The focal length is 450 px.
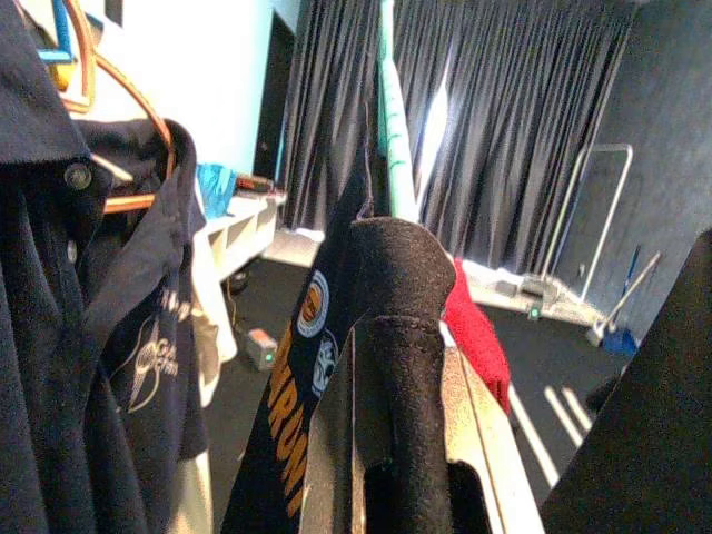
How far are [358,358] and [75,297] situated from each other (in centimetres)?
24.0

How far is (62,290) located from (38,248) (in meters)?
0.028

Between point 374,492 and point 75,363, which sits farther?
point 75,363

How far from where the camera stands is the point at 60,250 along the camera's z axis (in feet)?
0.816

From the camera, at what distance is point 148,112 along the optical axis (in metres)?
0.351

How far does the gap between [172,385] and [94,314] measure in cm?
19.2

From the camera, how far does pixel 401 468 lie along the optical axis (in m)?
0.065

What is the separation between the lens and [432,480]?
0.063m

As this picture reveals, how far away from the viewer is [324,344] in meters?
0.183

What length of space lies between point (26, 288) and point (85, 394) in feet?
0.265

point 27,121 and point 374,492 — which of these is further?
point 27,121

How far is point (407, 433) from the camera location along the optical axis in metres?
0.068

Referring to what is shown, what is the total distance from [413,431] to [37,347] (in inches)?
9.59

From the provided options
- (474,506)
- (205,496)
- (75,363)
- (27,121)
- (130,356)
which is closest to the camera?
(474,506)

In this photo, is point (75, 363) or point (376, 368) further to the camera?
point (75, 363)

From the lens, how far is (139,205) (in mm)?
342

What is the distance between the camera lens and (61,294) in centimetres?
24.9

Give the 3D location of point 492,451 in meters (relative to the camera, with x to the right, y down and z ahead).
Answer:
(0.021, 0.029, 0.068)

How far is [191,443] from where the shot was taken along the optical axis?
1.687 feet

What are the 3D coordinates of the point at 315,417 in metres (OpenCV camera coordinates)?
(-0.007, 0.027, 0.077)

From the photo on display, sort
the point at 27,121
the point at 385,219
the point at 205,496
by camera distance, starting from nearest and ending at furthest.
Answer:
1. the point at 385,219
2. the point at 27,121
3. the point at 205,496

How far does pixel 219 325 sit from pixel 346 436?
56.8 centimetres

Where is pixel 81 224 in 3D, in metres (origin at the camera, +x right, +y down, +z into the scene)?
(-0.154, -0.021, 0.256)
